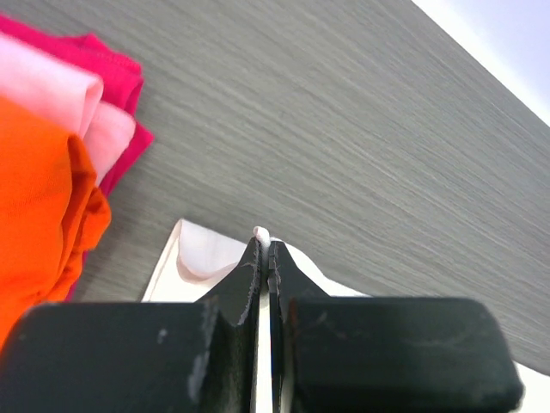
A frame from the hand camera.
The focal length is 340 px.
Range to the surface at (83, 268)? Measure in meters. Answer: It's roughly 0.200 m from the lens.
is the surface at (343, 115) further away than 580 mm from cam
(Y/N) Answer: N
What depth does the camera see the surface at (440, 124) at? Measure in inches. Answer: About 14.4 in from the camera.
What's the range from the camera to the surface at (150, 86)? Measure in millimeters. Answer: That's 235 mm.
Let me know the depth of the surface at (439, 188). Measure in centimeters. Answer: 35.0 cm or so.
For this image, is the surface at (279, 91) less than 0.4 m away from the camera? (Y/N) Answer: Y
